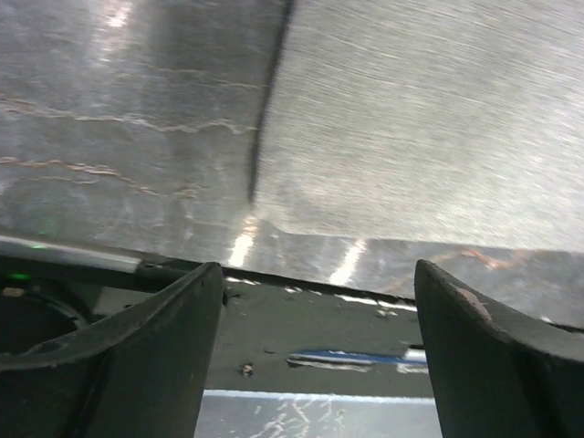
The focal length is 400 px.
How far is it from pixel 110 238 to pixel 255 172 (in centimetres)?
7.8

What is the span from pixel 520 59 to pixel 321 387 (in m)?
0.264

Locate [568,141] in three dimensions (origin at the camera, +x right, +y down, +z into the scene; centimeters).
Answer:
(14.1, -3.9, 19.0)

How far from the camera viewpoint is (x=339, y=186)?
0.628ft

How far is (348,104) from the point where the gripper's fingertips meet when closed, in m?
0.070

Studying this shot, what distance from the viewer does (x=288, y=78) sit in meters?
0.154

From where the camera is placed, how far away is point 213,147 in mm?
170

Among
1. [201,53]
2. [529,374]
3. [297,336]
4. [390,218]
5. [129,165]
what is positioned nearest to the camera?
[529,374]

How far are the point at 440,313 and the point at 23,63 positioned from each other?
0.524 feet

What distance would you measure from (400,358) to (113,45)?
0.916 ft

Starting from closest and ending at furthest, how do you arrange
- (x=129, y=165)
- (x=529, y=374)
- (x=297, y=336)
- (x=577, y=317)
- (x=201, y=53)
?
(x=529, y=374) → (x=201, y=53) → (x=129, y=165) → (x=297, y=336) → (x=577, y=317)

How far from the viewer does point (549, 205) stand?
218 mm

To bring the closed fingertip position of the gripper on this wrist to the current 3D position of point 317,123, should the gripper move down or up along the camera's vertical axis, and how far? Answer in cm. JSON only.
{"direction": "up", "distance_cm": 6.0}

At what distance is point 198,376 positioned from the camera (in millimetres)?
122

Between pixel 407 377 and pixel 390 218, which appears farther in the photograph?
pixel 407 377

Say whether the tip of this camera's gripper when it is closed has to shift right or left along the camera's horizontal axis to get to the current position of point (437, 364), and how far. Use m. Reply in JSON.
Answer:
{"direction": "right", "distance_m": 0.035}

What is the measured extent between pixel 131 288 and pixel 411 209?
152mm

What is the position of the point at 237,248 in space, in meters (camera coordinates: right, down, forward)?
(-0.028, 0.016, 0.210)

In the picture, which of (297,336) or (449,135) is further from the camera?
(297,336)

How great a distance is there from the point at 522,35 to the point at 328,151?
0.092 metres

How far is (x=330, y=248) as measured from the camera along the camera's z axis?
0.218m

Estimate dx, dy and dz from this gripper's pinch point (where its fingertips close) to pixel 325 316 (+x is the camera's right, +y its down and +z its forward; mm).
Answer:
(12, 44, 107)

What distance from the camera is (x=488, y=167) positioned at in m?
0.195

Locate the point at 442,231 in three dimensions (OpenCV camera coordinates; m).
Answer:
(0.086, 0.007, 0.221)

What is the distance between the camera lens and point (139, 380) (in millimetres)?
83

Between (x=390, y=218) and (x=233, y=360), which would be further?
(x=233, y=360)

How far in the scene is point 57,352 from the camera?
0.239 ft
